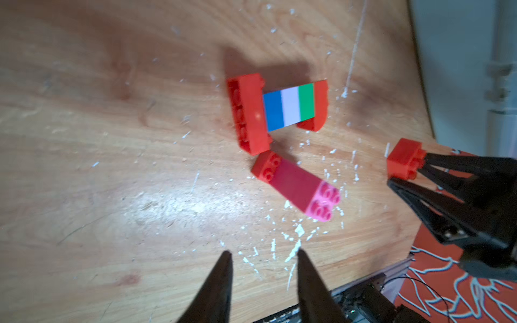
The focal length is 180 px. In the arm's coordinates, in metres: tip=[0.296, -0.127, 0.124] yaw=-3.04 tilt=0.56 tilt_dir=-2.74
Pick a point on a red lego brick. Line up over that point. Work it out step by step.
Red lego brick: pixel (406, 157)
Going straight down, the gripper lands at: (207, 181)
Gap right in the picture ~ 0.193 m
Gap up in the picture ~ 0.014 m
Picture right, in the arm's axes = (cos(yaw), sin(yaw)) = (cos(-3.04), sin(-3.04)) = (-0.995, -0.101)
Picture up, in the arm's axes = (-sin(yaw), cos(yaw)) = (0.101, -0.995)
Move = gap right * picture right + gap up * picture up = 0.193 * (-0.995, -0.101) + 0.014 * (0.101, -0.995) = (-0.191, -0.033) m
Goal = tip + move = (0.296, -0.127) + (-0.191, -0.033) = (0.105, -0.160) m
Distance to move = sqrt((-0.191)**2 + (-0.033)**2) = 0.194 m
Lined up before the move (within 0.02 m)? 0.194 >= 0.02, so no
